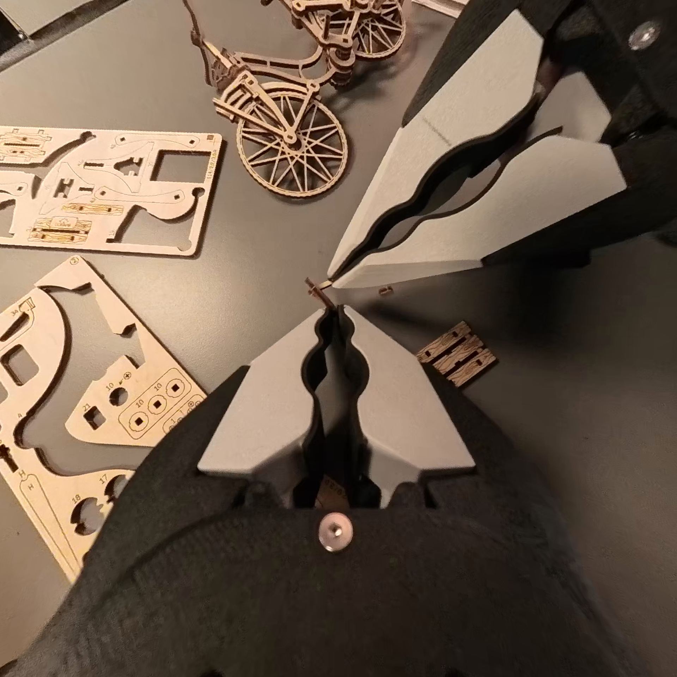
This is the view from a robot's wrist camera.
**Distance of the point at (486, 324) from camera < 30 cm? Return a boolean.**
True

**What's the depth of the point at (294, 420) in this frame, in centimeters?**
Around 7.6 cm

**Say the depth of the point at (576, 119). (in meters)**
Around 0.092 m

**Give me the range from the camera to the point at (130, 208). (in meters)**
Around 0.174 m

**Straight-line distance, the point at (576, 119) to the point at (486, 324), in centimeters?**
Around 8.7 cm

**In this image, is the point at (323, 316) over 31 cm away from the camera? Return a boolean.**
False

